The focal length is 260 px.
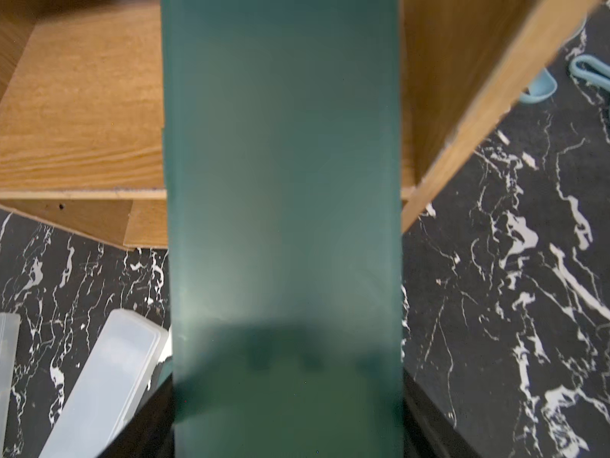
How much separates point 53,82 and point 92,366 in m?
0.273

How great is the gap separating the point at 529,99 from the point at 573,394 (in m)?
0.286

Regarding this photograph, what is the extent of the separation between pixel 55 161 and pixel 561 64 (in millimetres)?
536

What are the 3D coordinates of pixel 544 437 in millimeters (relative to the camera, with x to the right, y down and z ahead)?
(208, 170, 242)

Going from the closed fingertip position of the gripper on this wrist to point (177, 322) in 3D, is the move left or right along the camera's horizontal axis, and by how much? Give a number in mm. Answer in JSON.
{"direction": "left", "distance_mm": 30}

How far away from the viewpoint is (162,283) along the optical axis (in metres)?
0.317

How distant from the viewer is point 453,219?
303mm

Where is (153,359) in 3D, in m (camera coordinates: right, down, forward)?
(-0.176, 0.140, 0.279)

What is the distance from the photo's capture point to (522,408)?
0.249 m

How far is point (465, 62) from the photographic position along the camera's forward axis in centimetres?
9.1

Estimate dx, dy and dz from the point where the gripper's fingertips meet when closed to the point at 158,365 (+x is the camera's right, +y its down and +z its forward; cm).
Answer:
(-16.7, 9.8, 19.3)

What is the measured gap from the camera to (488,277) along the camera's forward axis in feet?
0.929

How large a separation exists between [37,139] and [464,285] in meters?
0.400

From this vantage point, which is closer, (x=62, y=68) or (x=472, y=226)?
(x=62, y=68)

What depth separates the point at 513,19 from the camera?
6.9cm

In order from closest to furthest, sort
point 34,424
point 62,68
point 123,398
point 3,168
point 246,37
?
point 246,37, point 3,168, point 62,68, point 123,398, point 34,424

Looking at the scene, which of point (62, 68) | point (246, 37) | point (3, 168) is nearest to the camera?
point (246, 37)

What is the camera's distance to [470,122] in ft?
0.306

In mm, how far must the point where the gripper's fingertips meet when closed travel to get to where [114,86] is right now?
223

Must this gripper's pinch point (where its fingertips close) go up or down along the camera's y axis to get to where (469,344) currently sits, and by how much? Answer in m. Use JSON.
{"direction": "down", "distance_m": 0.055}

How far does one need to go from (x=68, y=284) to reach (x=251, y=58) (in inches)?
16.87

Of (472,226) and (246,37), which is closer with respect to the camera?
(246,37)

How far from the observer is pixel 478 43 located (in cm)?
8.4

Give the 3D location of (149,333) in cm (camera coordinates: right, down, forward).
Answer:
(-17.9, 11.1, 27.6)

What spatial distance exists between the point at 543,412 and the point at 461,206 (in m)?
0.190

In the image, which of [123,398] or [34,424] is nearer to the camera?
[123,398]

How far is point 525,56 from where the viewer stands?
72 millimetres
